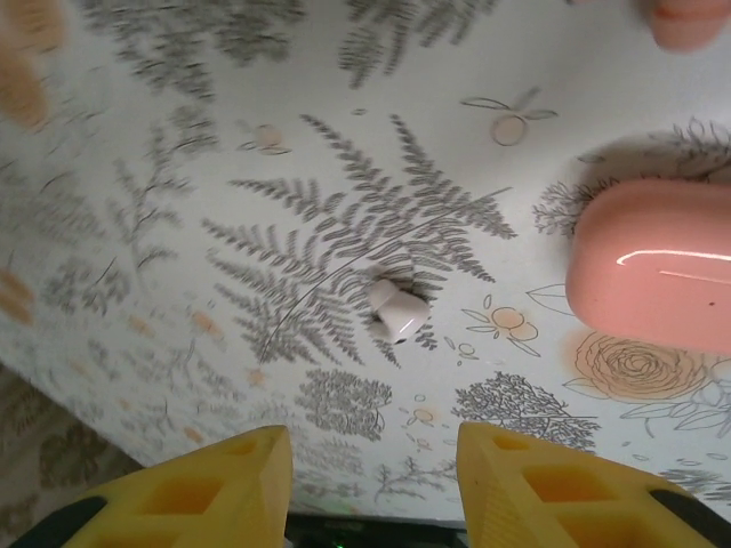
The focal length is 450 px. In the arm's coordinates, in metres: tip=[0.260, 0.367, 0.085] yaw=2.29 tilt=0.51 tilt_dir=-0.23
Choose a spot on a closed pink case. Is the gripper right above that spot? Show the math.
Closed pink case: at (657, 280)
Going straight down, the gripper lands at: (462, 249)
Gap right in the picture ~ 0.048 m
Gap up in the picture ~ 0.019 m (measured parallel to the ground, though from here the point appears below the landing spot)
Picture right, in the arm's axes = (cos(yaw), sin(yaw)) = (cos(2.29), sin(2.29)) = (-0.659, 0.752)
Picture up, in the arm's axes = (-sin(yaw), cos(yaw)) = (-0.752, -0.659)
Move = gap right * picture right + gap up * picture up = 0.048 * (-0.659, 0.752) + 0.019 * (-0.752, -0.659) = (-0.046, 0.024) m
New position = tip + move = (0.260, 0.367) + (-0.046, 0.024) = (0.214, 0.391) m
Length of the move = sqrt((-0.046)**2 + 0.024**2) = 0.052 m
Lined up (within 0.02 m)? 0.052 >= 0.02, so no
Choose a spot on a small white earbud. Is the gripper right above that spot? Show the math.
Small white earbud: at (398, 311)
Going straight down, the gripper lands at: (462, 249)
Gap right in the picture ~ -0.016 m
Gap up in the picture ~ -0.023 m
Picture right, in the arm's axes = (cos(yaw), sin(yaw)) = (cos(2.29), sin(2.29)) = (-0.659, 0.752)
Picture up, in the arm's axes = (-sin(yaw), cos(yaw)) = (-0.752, -0.659)
Move = gap right * picture right + gap up * picture up = -0.016 * (-0.659, 0.752) + (-0.023) * (-0.752, -0.659) = (0.028, 0.003) m
New position = tip + move = (0.260, 0.367) + (0.028, 0.003) = (0.288, 0.370) m
Length of the move = sqrt(0.028**2 + 0.003**2) = 0.028 m
Lined up (within 0.02 m)? 0.028 >= 0.02, so no
